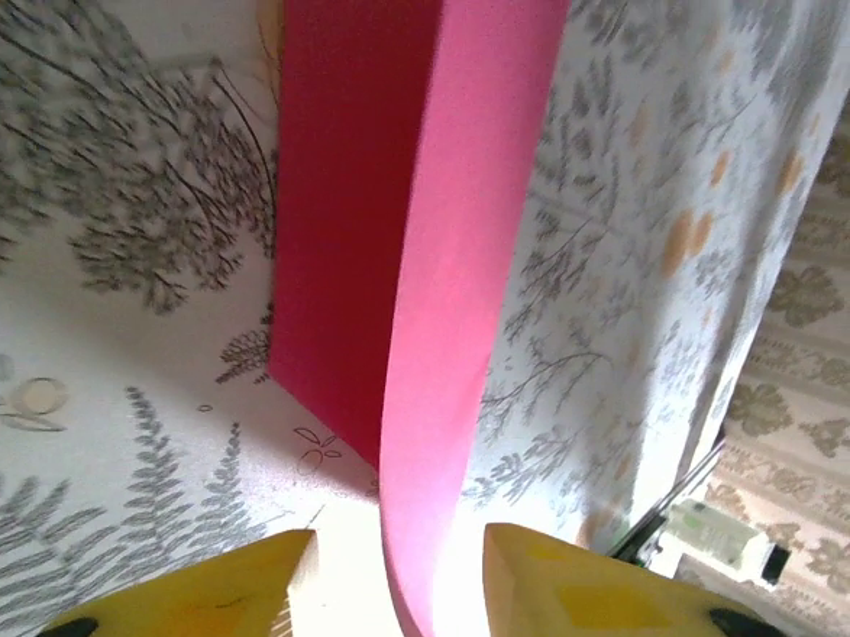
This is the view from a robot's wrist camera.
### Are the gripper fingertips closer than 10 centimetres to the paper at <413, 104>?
Yes

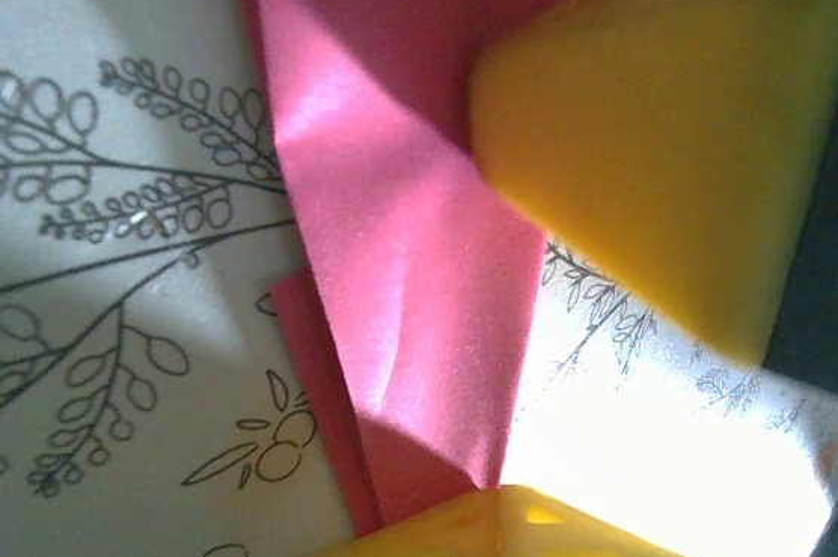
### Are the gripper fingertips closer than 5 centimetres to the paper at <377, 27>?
No

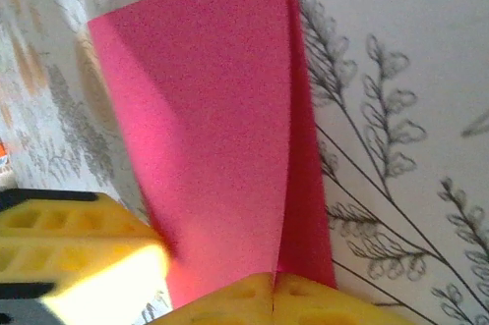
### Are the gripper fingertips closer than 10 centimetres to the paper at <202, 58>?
Yes

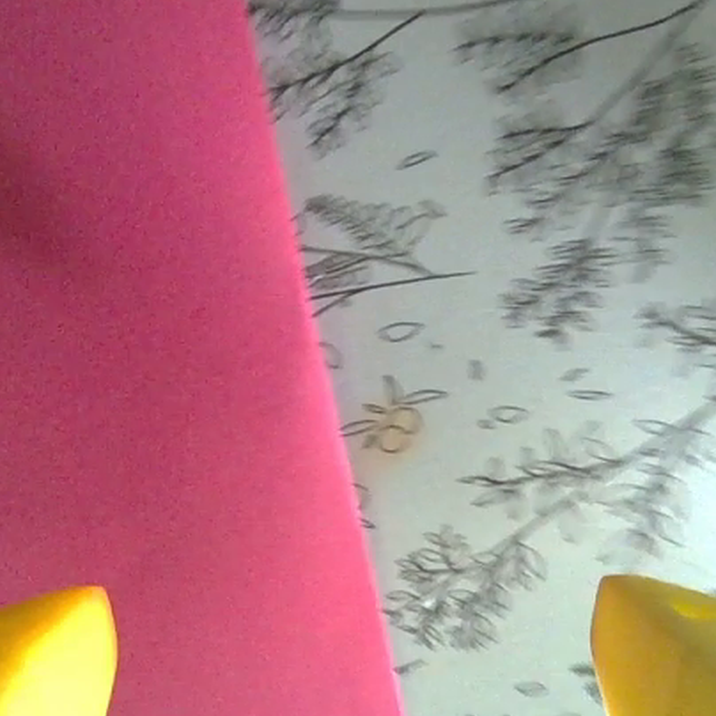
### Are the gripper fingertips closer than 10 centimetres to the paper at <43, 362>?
Yes

